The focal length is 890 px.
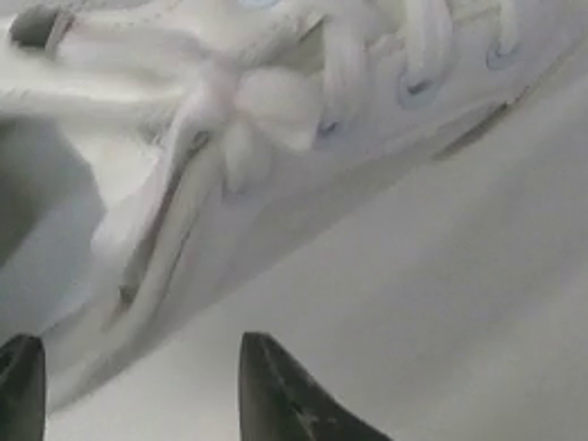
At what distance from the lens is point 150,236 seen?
147 millimetres

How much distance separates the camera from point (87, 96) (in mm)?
142

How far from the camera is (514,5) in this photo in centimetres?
16.2

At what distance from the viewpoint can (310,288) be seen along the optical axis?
326 millimetres

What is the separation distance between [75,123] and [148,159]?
0.052ft

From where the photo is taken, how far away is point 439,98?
0.166 m

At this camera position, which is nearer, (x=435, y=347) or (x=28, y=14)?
(x=28, y=14)

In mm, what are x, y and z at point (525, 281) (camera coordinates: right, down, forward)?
(76, 21, 310)

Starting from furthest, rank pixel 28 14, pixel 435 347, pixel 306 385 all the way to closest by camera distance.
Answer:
pixel 435 347 → pixel 28 14 → pixel 306 385

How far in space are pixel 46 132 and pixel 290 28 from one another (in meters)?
0.047

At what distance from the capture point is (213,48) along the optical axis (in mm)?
145

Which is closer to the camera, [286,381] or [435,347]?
[286,381]

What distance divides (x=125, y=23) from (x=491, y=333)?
0.201m

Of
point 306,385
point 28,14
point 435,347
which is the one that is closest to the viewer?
point 306,385

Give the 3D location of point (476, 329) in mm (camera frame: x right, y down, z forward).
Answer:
(60, 37, 310)

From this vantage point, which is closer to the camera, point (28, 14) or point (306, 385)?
point (306, 385)

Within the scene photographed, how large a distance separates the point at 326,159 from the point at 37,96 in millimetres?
51

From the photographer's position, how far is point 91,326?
0.515 feet

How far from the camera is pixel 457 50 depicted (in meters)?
0.163

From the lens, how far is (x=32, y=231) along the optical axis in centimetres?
16.6

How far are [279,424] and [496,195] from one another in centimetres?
22.5

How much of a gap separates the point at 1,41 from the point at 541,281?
0.701 ft

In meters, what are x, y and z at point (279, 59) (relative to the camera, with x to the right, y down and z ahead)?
(-0.003, -0.027, 0.151)
